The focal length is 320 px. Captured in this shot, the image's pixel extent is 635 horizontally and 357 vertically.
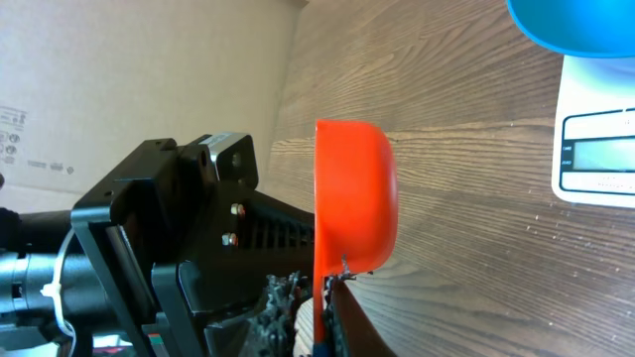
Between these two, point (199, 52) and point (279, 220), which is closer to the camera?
point (279, 220)

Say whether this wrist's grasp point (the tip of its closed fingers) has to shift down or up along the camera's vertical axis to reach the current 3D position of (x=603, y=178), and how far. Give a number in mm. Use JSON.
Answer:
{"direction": "up", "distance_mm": 34}

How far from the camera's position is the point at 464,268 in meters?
0.31

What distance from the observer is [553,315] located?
24.0cm

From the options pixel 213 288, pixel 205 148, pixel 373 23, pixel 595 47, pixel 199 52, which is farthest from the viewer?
pixel 199 52

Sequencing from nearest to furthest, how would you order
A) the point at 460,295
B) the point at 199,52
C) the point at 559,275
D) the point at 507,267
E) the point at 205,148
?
the point at 205,148, the point at 559,275, the point at 507,267, the point at 460,295, the point at 199,52

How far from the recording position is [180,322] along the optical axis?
4.62 inches

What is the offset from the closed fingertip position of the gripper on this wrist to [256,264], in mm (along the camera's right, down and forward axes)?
(-21, -3, 24)

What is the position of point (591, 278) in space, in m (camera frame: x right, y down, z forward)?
(0.194, 0.071, 0.224)

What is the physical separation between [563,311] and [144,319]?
276 millimetres

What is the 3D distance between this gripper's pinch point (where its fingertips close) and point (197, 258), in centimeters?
4.5

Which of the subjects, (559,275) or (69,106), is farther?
(69,106)

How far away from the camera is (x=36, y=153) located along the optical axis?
0.64 meters

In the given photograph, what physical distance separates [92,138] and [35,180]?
13.3 centimetres

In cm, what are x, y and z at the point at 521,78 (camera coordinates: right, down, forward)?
(19.1, -9.1, 29.5)

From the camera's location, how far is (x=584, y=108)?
0.23 meters

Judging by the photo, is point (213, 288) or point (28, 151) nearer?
point (213, 288)

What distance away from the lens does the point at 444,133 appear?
0.36m

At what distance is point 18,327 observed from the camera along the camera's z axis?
12.0 cm

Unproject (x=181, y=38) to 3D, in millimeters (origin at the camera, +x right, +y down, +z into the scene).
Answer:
(-312, -324, 746)

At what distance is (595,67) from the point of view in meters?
0.23

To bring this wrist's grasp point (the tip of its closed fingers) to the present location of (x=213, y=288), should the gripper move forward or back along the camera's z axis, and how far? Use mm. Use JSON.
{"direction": "forward", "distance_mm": 18}

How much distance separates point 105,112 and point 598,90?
2.615ft

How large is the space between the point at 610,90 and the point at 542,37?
7.7 centimetres

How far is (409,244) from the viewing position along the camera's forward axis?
0.38 meters

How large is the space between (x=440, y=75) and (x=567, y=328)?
28.1 cm

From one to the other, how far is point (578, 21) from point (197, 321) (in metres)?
0.28
